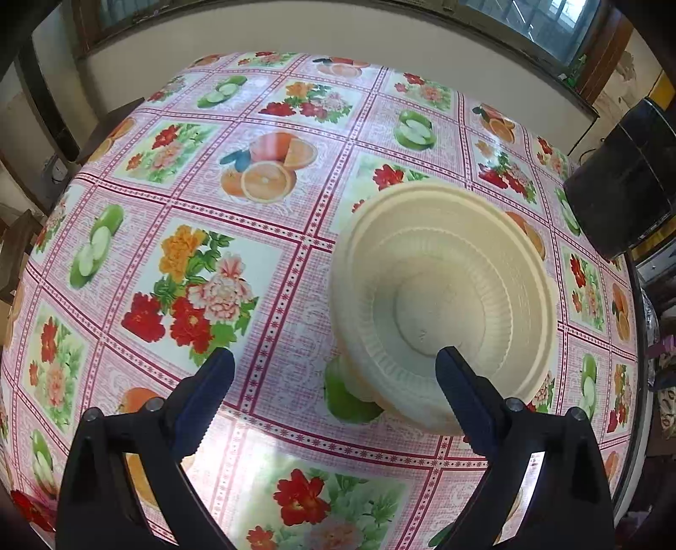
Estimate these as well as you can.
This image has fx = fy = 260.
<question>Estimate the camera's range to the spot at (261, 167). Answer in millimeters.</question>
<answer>198 millimeters.</answer>
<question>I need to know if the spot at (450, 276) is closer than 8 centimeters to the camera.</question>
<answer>No.</answer>
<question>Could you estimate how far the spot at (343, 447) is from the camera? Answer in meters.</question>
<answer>0.126 meters.</answer>
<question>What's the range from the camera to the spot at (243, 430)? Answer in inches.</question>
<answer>4.9 inches.</answer>
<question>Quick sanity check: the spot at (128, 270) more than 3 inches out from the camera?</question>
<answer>Yes.</answer>
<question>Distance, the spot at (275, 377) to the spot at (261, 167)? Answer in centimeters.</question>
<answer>16.3 centimeters.</answer>
